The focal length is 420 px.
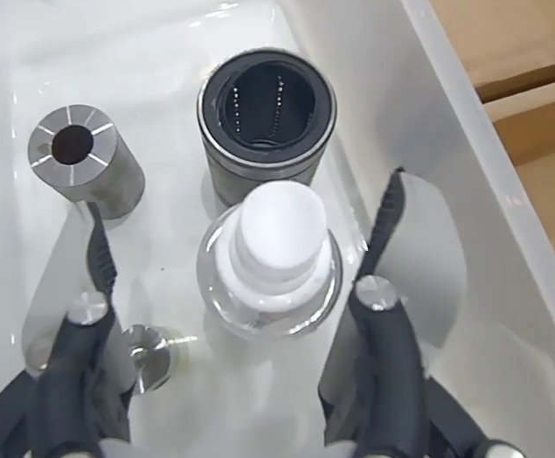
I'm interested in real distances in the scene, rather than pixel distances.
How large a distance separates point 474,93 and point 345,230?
103 mm

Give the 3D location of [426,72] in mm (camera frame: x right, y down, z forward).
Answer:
(46, -49, 132)

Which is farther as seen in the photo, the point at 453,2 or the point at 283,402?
the point at 453,2

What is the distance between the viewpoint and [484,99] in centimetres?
16.5

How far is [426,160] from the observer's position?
0.491 ft

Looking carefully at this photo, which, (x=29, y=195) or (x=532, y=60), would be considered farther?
(x=29, y=195)

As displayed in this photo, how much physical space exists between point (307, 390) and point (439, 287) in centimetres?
12.3

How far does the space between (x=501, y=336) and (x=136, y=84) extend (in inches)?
8.30

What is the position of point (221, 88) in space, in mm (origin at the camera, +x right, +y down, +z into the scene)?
(-23, -52, 153)

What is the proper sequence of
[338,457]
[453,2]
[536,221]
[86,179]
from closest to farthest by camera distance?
1. [338,457]
2. [536,221]
3. [86,179]
4. [453,2]

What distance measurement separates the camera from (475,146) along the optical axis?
4.79 inches

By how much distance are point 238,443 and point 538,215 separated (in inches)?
7.24

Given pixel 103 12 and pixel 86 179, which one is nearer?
pixel 86 179

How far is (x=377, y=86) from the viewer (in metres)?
0.17

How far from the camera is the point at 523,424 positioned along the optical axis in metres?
0.14

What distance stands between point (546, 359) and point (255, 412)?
122 millimetres

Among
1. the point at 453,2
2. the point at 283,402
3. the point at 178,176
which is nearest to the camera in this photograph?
the point at 283,402

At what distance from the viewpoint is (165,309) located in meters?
0.20

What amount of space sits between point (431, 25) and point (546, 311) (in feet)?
0.29

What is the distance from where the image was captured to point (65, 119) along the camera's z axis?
16.7 centimetres

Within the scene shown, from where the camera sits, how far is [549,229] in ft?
0.71

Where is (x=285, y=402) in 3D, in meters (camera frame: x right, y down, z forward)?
(0.002, 0.079, 0.195)

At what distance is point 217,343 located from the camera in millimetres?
199
